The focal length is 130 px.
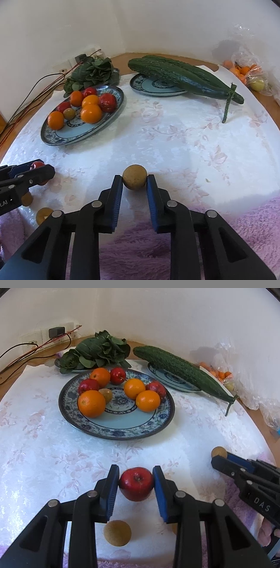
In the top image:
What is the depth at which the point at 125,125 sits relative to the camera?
19.4cm

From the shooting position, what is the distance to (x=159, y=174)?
134mm

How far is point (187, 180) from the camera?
12.4 centimetres

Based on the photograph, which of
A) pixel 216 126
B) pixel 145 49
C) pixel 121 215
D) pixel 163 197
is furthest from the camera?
pixel 145 49

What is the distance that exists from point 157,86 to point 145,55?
41.7cm

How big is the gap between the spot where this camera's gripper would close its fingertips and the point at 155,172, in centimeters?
2.4

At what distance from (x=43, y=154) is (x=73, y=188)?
108 millimetres

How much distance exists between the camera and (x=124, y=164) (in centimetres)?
15.0

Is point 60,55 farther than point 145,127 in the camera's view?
Yes

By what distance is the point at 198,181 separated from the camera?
121mm

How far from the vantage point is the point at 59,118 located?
0.665 feet

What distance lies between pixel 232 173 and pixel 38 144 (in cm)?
32.0

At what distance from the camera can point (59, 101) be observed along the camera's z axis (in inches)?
12.90

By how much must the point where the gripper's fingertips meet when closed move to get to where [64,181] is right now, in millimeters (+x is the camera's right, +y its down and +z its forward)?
(-94, 12, 17)

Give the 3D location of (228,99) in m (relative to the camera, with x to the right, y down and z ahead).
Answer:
(0.120, -0.056, 0.146)

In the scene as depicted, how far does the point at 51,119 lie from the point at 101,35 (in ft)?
2.02

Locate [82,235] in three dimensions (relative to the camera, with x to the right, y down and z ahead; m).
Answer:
(-0.028, 0.047, 0.048)

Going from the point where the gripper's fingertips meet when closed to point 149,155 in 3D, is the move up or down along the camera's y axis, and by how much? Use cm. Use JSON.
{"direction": "up", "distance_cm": 2.3}

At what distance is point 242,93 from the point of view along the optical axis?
0.19 metres

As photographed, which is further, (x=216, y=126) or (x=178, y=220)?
(x=216, y=126)

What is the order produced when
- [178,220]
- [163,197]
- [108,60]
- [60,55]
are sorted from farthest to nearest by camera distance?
[60,55] > [108,60] > [163,197] > [178,220]

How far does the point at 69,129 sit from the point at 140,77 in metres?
0.20

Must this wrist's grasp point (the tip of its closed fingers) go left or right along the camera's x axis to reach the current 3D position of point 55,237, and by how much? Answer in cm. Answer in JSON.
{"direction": "left", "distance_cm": 3.8}

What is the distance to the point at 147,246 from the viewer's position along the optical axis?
0.09 m

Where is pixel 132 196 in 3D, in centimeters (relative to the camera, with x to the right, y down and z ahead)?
(-0.7, 5.5, 12.3)

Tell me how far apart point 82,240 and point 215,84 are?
0.23 meters

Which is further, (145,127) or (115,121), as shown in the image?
(115,121)
